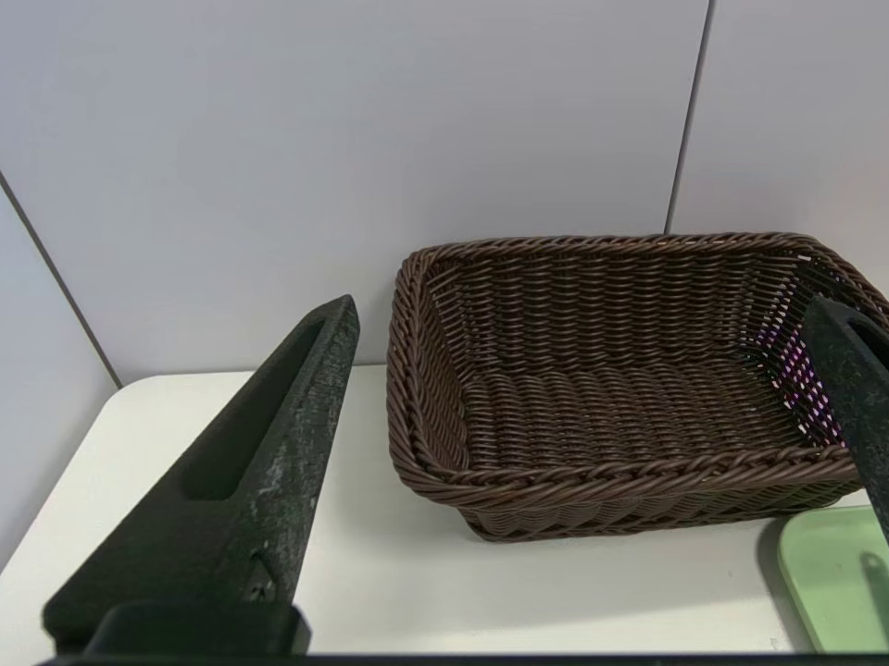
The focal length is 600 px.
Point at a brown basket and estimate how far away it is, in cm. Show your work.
Position in the image: (608, 405)
Edge pixels: (657, 237), (676, 525)
Apparent span = √((676 - 657)² + (525 - 237)²) = 289 px
Real span ≈ 18.7 cm
Depth = focal length · real span / apparent span = 600 · 18.7 / 289 = 38.8 cm
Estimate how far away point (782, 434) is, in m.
0.406
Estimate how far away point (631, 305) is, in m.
0.430
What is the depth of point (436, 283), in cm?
39.4
